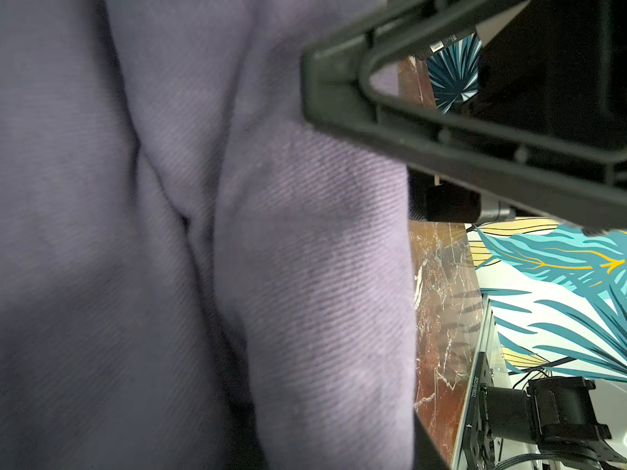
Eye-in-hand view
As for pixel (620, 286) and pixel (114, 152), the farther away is pixel (620, 286).
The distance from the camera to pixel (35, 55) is 6.3 cm.
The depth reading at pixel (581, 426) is 29.0 cm.
